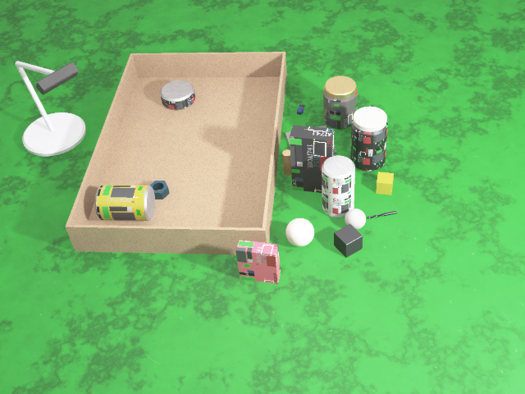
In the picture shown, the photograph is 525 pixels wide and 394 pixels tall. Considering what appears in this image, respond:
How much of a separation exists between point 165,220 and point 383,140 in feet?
1.62

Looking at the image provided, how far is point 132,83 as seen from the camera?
5.991ft

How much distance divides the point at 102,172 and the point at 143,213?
0.21 m

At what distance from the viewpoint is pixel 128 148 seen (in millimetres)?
1676

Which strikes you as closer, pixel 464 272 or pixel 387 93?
pixel 464 272

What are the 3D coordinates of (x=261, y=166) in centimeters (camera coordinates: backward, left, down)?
(-160.1, 0.3, -6.9)

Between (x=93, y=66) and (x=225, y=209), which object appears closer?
(x=225, y=209)

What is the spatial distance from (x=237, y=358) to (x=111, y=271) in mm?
333

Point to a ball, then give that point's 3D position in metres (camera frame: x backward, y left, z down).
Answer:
[355, 218], at (-1.422, -0.186, 0.043)

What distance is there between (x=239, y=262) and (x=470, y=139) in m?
0.64

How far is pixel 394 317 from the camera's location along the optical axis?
129.6cm

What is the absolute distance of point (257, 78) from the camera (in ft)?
6.02

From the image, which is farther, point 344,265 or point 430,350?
point 344,265

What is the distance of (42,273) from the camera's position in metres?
1.43

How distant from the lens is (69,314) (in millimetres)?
1354

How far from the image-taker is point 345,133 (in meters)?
1.66

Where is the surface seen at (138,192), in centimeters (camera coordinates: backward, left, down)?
(-146.4, 25.6, -0.9)

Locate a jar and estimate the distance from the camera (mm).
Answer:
(340, 102), 1611 mm

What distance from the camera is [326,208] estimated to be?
1.47 metres
